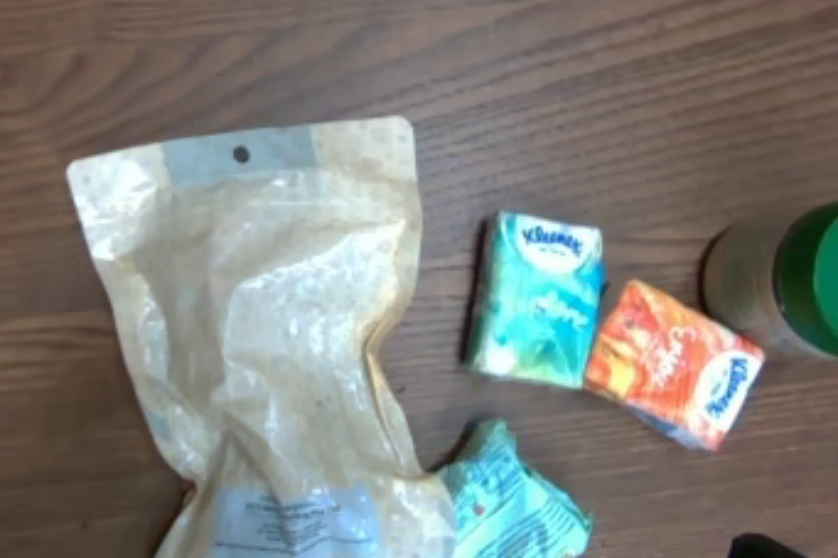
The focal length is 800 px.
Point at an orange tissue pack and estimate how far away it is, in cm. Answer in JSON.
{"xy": [672, 365], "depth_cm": 37.0}
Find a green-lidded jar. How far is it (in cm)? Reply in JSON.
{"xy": [836, 281], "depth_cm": 31.3}
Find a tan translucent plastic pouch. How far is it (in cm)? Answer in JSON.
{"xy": [251, 224], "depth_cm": 34.2}
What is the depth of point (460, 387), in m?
0.387
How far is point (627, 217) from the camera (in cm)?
39.6
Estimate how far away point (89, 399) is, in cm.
37.4
